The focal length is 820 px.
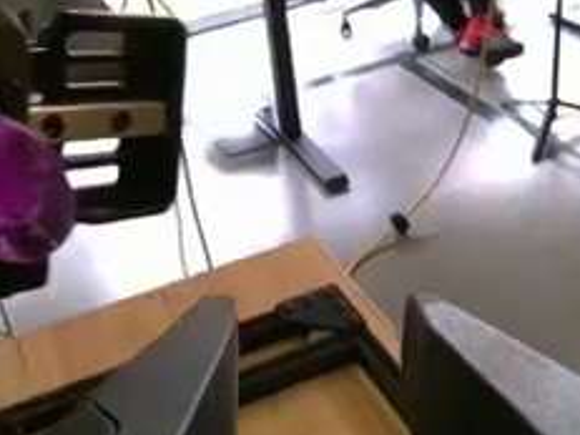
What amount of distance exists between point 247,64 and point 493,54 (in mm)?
1006

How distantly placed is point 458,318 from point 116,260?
7.582 ft

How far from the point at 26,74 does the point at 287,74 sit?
2585 millimetres

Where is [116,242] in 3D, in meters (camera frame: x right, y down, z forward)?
(-0.519, 0.073, 2.425)

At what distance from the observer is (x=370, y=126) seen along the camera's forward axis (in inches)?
114.30

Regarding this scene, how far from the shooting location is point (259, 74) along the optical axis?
335.7cm

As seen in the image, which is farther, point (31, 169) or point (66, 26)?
point (66, 26)

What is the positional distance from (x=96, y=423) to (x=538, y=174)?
8.360 ft

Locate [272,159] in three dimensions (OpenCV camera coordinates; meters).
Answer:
(-0.063, -0.199, 2.790)

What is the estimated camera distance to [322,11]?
155.00 inches

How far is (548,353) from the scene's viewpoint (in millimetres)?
1880

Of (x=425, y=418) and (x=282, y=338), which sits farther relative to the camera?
(x=282, y=338)

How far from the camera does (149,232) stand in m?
2.462

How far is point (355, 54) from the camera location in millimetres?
3455

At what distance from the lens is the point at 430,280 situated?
2.141 metres

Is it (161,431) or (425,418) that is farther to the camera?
(425,418)

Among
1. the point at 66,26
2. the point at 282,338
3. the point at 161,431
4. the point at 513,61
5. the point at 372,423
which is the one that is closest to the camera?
the point at 161,431

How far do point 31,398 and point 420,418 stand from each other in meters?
0.623

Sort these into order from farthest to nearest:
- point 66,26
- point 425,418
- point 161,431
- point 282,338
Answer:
1. point 282,338
2. point 66,26
3. point 425,418
4. point 161,431

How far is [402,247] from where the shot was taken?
7.437ft

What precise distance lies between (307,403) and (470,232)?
1730 millimetres

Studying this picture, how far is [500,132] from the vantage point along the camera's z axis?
2744mm

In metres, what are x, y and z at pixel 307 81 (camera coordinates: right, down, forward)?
(0.068, -0.547, 3.273)
